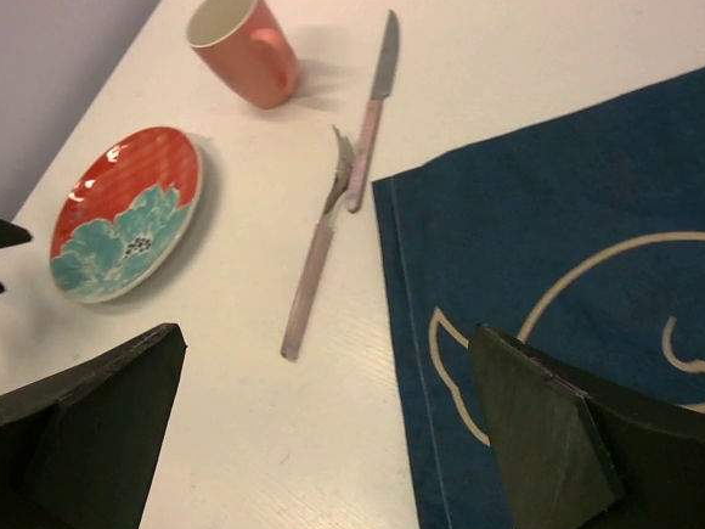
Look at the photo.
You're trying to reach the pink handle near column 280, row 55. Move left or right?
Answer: left
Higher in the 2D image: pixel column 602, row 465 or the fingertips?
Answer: the fingertips
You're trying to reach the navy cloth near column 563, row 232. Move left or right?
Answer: right
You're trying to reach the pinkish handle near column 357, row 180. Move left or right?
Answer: right
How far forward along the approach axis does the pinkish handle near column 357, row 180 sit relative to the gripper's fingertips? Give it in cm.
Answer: about 24.6 centimeters
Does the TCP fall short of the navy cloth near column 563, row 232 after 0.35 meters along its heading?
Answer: no
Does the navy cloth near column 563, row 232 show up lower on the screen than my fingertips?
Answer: no
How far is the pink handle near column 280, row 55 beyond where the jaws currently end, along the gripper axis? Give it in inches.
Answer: about 14.3 inches
